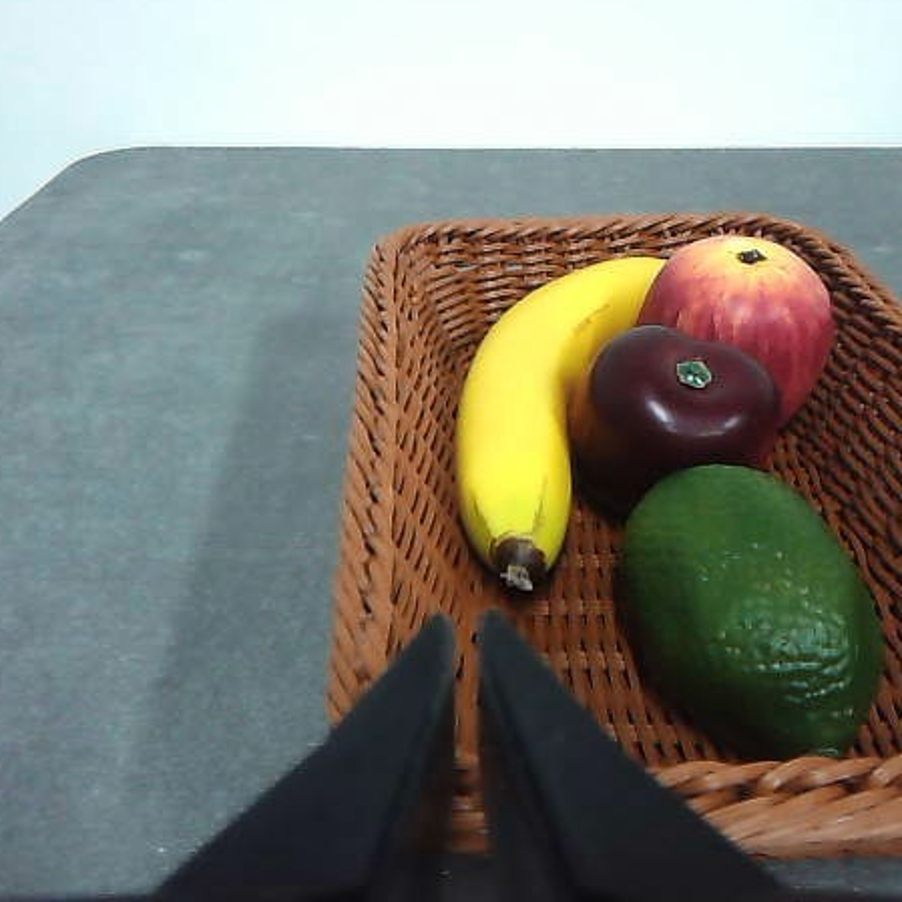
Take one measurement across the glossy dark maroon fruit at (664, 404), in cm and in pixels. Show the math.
Physical size ≈ 6.1 cm
Edges: (576, 435), (764, 369)
Size in the image = √((764 − 576)² + (435 − 369)²) = 199 px
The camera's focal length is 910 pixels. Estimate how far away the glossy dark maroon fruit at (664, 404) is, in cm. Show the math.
Depth = focal length × physical size / size in the image = 910 × 6.1 / 199 = 27.9 cm
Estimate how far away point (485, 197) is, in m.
0.611
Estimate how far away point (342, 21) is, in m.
0.651
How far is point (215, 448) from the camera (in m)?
0.360
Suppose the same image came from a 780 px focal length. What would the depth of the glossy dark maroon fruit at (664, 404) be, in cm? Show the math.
Depth = focal length × physical size / size in the image = 780 × 6.1 / 199 = 23.9 cm
